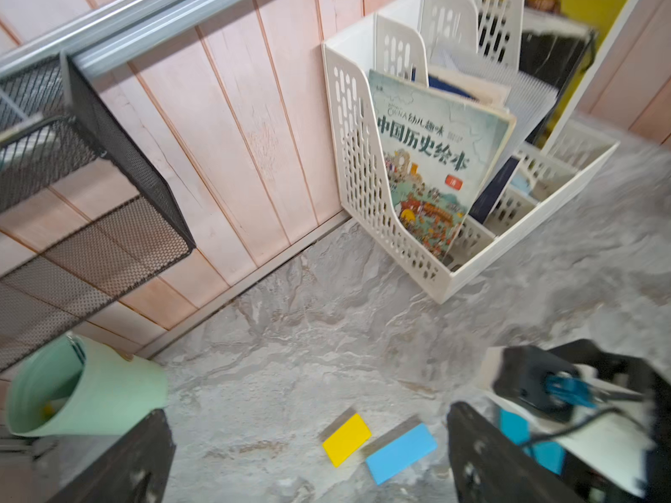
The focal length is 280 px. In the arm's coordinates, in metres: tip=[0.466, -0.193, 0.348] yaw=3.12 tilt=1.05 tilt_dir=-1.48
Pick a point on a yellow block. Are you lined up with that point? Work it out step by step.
Yellow block: pixel (351, 435)
Spot straight below the gripper: (359, 440)
Offset right in the picture: about -0.009 m
Offset up in the picture: about 0.005 m
Picture right, in the arm's axes = (cos(yaw), sin(yaw)) = (cos(3.12), sin(3.12)) = (-1.000, 0.022)
Picture up, in the arm's axes = (-sin(yaw), cos(yaw)) = (-0.022, -1.000)
Move = offset right * picture right + offset up * picture up = -0.009 * (-1.000, 0.022) + 0.005 * (-0.022, -1.000) = (0.009, -0.005) m
New position = tip + move = (0.466, -0.193) + (0.009, -0.005) = (0.475, -0.198) m
Distance to move = sqrt(0.009^2 + (-0.005)^2) = 0.010 m
Lined up (within 0.02 m)? 0.010 < 0.02, so yes
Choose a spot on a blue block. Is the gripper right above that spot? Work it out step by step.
Blue block: pixel (416, 442)
Spot straight below the gripper: (359, 440)
Offset right in the picture: about 0.070 m
Offset up in the picture: about -0.002 m
Picture right, in the arm's axes = (cos(yaw), sin(yaw)) = (cos(3.12), sin(3.12)) = (-1.000, 0.022)
Picture up, in the arm's axes = (-sin(yaw), cos(yaw)) = (-0.022, -1.000)
Move = offset right * picture right + offset up * picture up = 0.070 * (-1.000, 0.022) + (-0.002) * (-0.022, -1.000) = (-0.070, 0.004) m
New position = tip + move = (0.466, -0.193) + (-0.070, 0.004) = (0.396, -0.189) m
Distance to move = sqrt((-0.070)^2 + 0.004^2) = 0.070 m
Lined up (within 0.02 m)? 0.070 >= 0.02, so no
